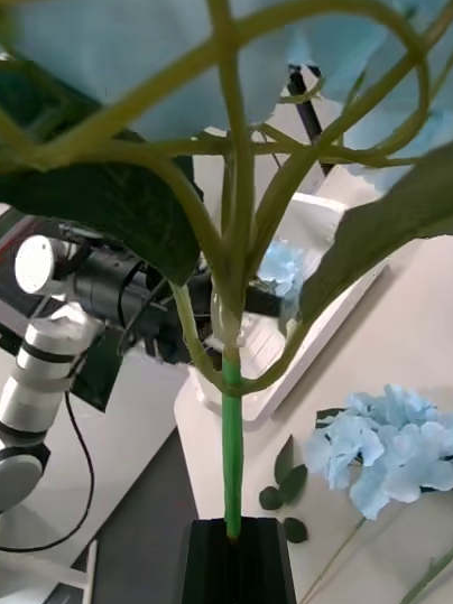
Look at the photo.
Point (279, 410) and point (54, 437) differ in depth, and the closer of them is point (279, 410).
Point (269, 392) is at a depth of 0.7 m.
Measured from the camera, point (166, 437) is 2.8 m away.
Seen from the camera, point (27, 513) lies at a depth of 2.6 m.
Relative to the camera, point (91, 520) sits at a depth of 2.8 m.
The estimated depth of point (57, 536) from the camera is 2.8 m.
